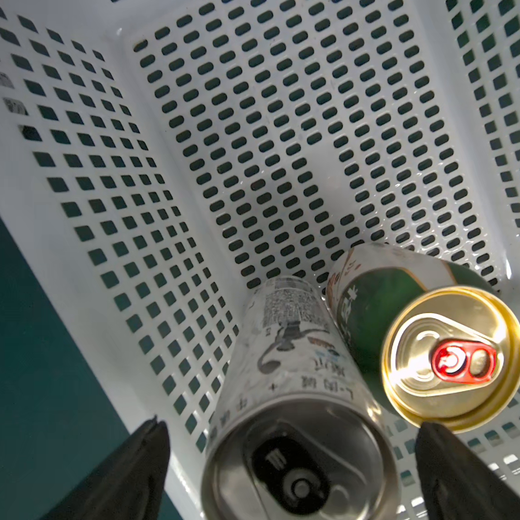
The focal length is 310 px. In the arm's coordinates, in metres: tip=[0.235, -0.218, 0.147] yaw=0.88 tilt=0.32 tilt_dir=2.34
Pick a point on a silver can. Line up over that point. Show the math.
Silver can: at (299, 485)
Going straight down, the gripper lands at: (294, 441)
Offset right in the image ≈ 0.001 m
Offset up in the image ≈ 0.000 m
Image right, in the arm's axes = (cos(yaw), sin(yaw)) = (cos(0.88), sin(0.88)) = (0.637, 0.771)
Image up, in the arm's axes = (-sin(yaw), cos(yaw)) = (-0.771, 0.637)
Move = offset right × image right + offset up × image up = 0.001 × (0.637, 0.771) + 0.000 × (-0.771, 0.637) = (0.001, 0.001) m
Target = tip + move = (0.235, -0.218) + (0.001, 0.001) = (0.236, -0.217) m
Distance to move = √(0.001² + 0.001²) = 0.001 m
Lined up to begin with (within 0.02 m)? 0.001 < 0.02, so yes
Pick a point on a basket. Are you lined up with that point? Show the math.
Basket: at (192, 145)
Going straight down, the gripper lands at: (294, 441)
Offset right in the image ≈ -0.061 m
Offset up in the image ≈ 0.109 m
Image right, in the arm's axes = (cos(yaw), sin(yaw)) = (cos(0.88), sin(0.88)) = (0.637, 0.771)
Image up, in the arm's axes = (-sin(yaw), cos(yaw)) = (-0.771, 0.637)
Move = offset right × image right + offset up × image up = -0.061 × (0.637, 0.771) + 0.109 × (-0.771, 0.637) = (-0.123, 0.022) m
Target = tip + move = (0.235, -0.218) + (-0.123, 0.022) = (0.112, -0.196) m
Distance to move = √((-0.123)² + 0.022²) = 0.125 m
Lined up (within 0.02 m)? 0.125 ≥ 0.02, so no
